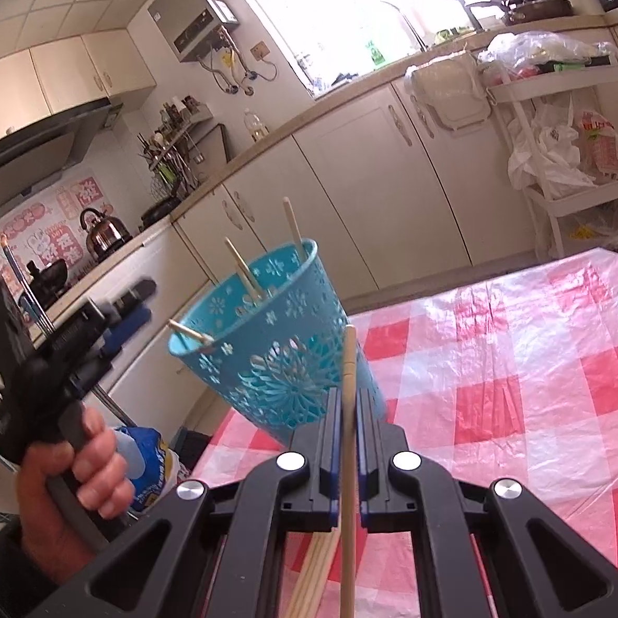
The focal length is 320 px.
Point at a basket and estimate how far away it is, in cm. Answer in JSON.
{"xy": [272, 361], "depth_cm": 18.5}
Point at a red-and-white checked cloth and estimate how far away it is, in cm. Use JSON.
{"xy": [557, 377], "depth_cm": 20.9}
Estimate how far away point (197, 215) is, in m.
1.27
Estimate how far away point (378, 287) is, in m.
1.27
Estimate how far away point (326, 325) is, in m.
0.21
